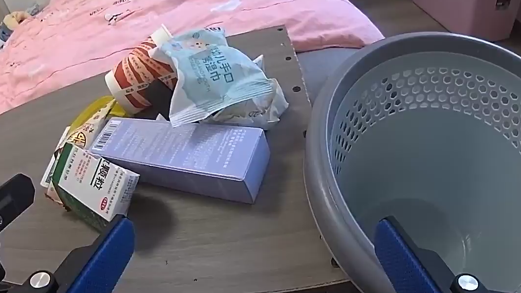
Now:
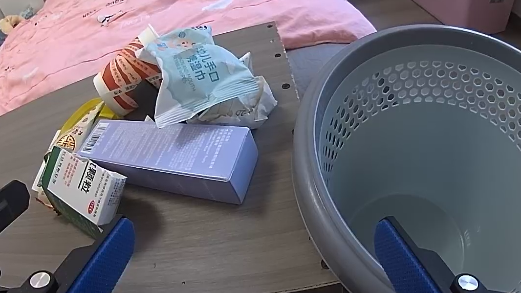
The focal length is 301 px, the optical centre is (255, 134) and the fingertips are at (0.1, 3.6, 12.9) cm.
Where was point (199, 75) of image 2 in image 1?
[215, 75]
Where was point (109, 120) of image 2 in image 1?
[120, 118]
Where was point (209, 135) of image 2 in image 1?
[223, 135]
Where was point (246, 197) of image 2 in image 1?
[258, 197]
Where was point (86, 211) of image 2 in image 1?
[98, 208]
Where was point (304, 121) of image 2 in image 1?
[316, 124]
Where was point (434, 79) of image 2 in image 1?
[440, 86]
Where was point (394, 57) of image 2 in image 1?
[402, 64]
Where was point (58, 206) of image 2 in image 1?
[69, 202]
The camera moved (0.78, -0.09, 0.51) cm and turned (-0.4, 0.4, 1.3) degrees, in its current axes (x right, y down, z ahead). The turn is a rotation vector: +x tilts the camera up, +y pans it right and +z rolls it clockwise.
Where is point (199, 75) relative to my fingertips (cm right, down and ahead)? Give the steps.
In image 1: (215, 75)
Lens distortion: small
Corrected for the turn = (215, 75) rotated by (0.4, -0.4, -1.3) degrees = (211, 74)
Parallax in x = 211 - 199 = 12 px
Pixels from centre = 211 - 255 = -44 px
Depth = (focal length * move right - pixels from centre * move ahead) / parallax = (301 * 0.78 - (-44) * 0.51) / 12 = (234.78 - (-22.44)) / 12 = 257.22 / 12 = 21.4 cm
Right of the camera = (x - centre x) * depth / focal length = (199 - 255) * 21.4 / 301 = -4.0 cm
Down from the camera = (y - centre y) * depth / focal length = (75 - 134) * 21.4 / 301 = -4.2 cm
From the fingertips = (right, down, depth) - fingertips = (-4.0, -4.2, 21.4) - (0.1, 3.6, 12.9) = (-4.1, -7.8, 8.5) cm
Between the fingers? no
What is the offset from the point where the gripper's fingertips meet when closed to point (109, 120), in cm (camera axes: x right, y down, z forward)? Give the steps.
In image 1: (120, 118)
Lens distortion: too large to triangulate
Depth ~ 24.8 cm
Right of the camera ~ -13.1 cm
Down from the camera ~ -1.2 cm
From the fingertips = (right, down, depth) - fingertips = (-13.1, -1.2, 24.8) - (0.1, 3.6, 12.9) = (-13.2, -4.8, 11.9) cm
Between the fingers? no
